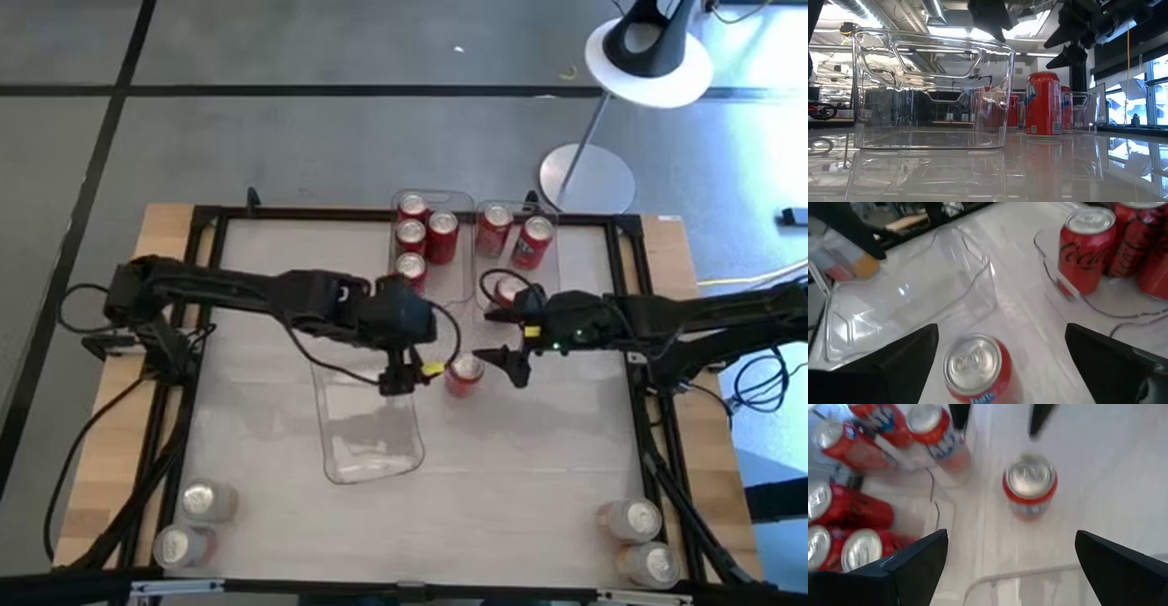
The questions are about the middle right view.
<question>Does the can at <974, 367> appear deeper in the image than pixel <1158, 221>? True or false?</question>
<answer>False.</answer>
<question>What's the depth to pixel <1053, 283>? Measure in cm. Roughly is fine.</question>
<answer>Depth: 34 cm.</answer>
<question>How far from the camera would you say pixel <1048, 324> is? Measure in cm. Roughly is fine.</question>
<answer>That's 29 cm.</answer>
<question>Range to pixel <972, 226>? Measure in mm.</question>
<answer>That's 536 mm.</answer>
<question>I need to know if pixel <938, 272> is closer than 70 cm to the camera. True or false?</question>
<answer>True.</answer>
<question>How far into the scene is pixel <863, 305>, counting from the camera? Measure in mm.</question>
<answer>Estimated at 444 mm.</answer>
